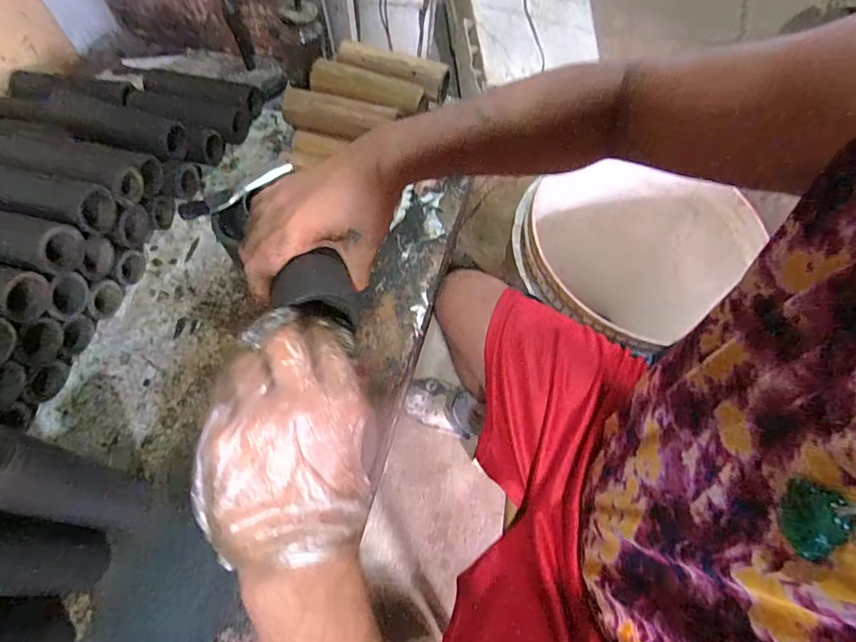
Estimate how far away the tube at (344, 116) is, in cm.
65.8
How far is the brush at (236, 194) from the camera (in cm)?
54.0
